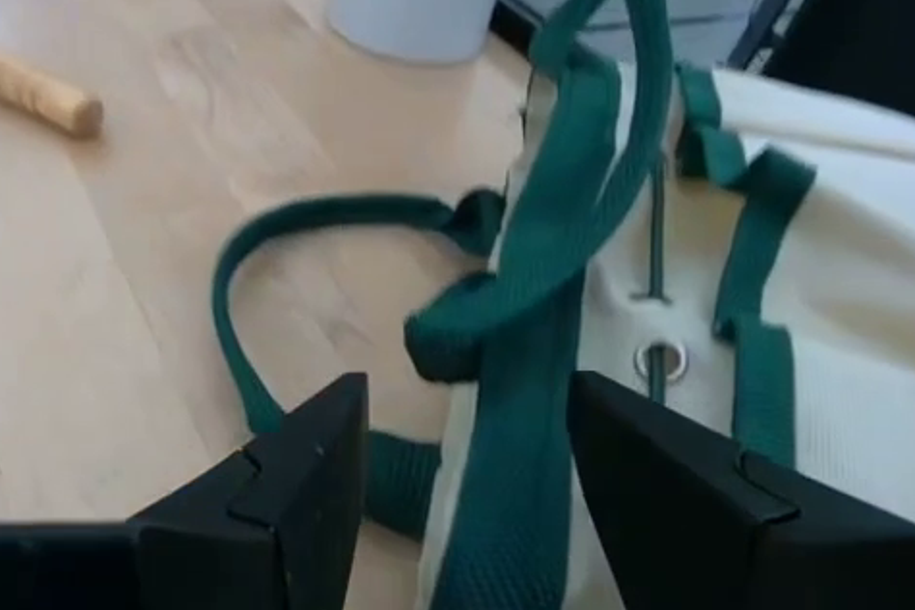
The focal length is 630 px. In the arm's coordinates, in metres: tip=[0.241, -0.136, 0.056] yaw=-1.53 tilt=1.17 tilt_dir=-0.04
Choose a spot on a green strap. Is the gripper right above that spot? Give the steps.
Green strap: pixel (406, 460)
Going straight down, the gripper lands at: (400, 559)
Offset right in the image ≈ -0.001 m
Offset up in the image ≈ 0.022 m
Image right, in the arm's axes = (cos(yaw), sin(yaw)) = (cos(-1.53), sin(-1.53)) = (0.041, -0.999)
Image up, in the arm's axes = (-sin(yaw), cos(yaw)) = (0.999, 0.041)
Move = offset right × image right + offset up × image up = -0.001 × (0.041, -0.999) + 0.022 × (0.999, 0.041) = (0.022, 0.002) m
New position = tip + move = (0.241, -0.136) + (0.022, 0.002) = (0.263, -0.134) m
Distance to move = √(0.022² + 0.002²) = 0.022 m
Lined up (within 0.02 m)? 0.022 ≥ 0.02, so no
